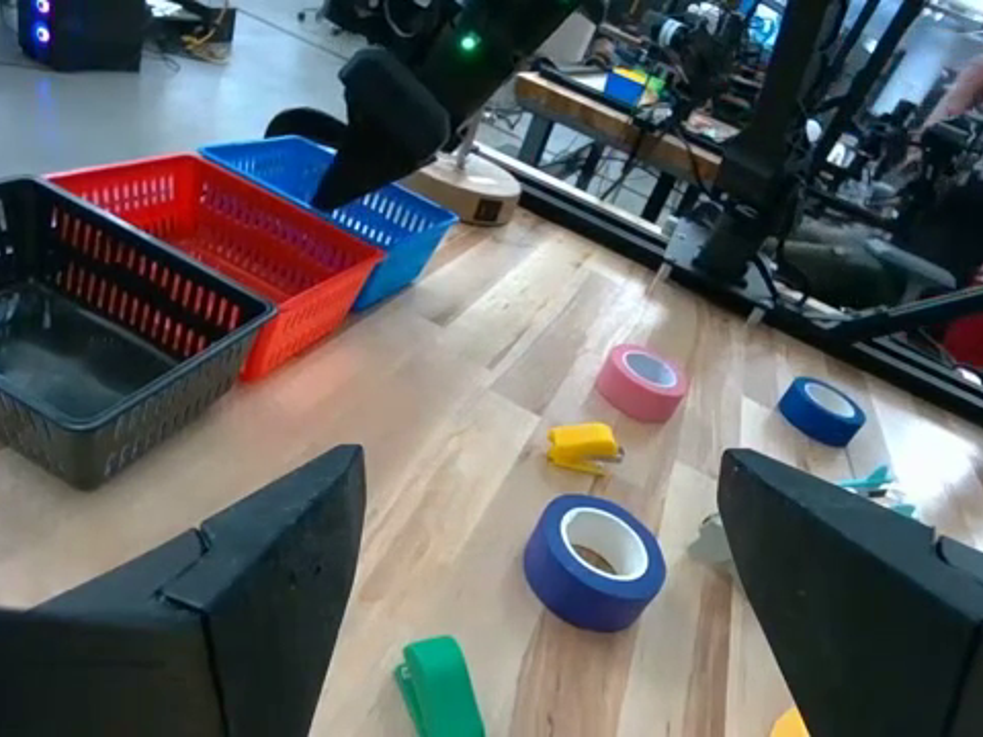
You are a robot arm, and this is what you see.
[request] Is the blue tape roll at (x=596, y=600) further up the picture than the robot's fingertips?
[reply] No.
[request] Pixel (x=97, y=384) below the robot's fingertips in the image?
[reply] No.
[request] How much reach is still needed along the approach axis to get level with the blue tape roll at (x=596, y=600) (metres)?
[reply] About 0.139 metres along the axis.
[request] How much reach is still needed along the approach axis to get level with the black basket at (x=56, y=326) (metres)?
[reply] About 0.228 metres along the axis.
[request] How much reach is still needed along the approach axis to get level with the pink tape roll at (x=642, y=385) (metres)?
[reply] About 0.328 metres along the axis.
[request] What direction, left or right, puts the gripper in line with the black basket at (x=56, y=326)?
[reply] Confirmed: left.
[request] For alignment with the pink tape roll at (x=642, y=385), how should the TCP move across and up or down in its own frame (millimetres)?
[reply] To center the pink tape roll at (x=642, y=385) on the tool axis, the gripper moves 95 millimetres to the right and 107 millimetres down.
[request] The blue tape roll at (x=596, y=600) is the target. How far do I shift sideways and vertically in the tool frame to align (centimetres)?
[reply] It's 3.7 centimetres to the right and 13.4 centimetres down.
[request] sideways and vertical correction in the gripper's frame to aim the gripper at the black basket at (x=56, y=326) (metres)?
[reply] The sideways and vertical offset from the gripper's axis to the black basket at (x=56, y=326) is 0.231 metres to the left and 0.036 metres down.
